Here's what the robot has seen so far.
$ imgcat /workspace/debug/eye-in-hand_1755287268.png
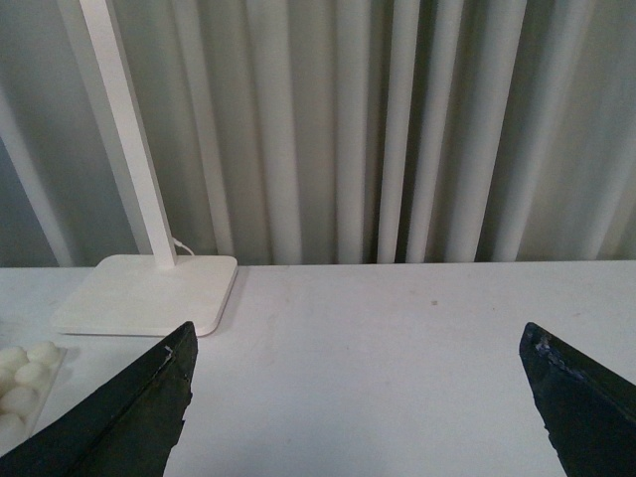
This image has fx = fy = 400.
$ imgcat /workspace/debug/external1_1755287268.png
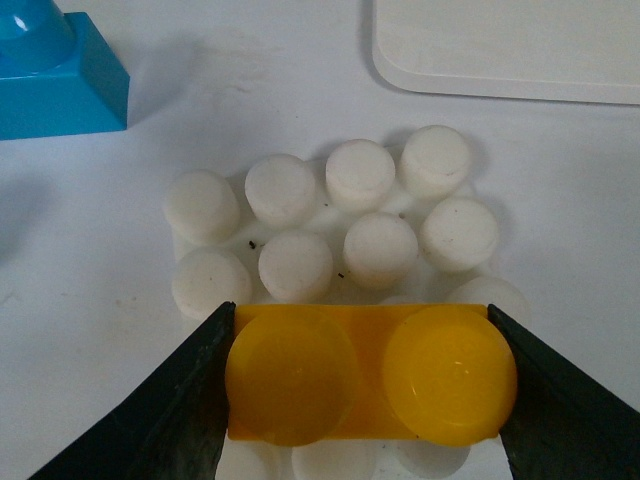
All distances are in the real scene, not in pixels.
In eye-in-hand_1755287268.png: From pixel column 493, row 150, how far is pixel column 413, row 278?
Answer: approximately 20.4 centimetres
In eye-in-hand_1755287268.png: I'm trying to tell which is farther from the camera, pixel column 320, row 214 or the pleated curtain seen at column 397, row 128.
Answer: pixel column 320, row 214
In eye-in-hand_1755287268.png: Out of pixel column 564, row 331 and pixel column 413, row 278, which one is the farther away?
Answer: pixel column 413, row 278
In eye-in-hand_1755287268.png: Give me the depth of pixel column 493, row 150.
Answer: approximately 52.5 centimetres
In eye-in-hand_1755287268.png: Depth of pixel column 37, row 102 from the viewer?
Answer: approximately 54.4 centimetres
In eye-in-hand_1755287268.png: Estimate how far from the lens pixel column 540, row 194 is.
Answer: approximately 59.5 centimetres
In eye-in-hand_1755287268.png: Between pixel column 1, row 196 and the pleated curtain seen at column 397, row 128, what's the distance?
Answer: approximately 62.1 centimetres
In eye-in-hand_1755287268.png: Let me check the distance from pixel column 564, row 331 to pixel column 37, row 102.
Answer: approximately 75.3 centimetres
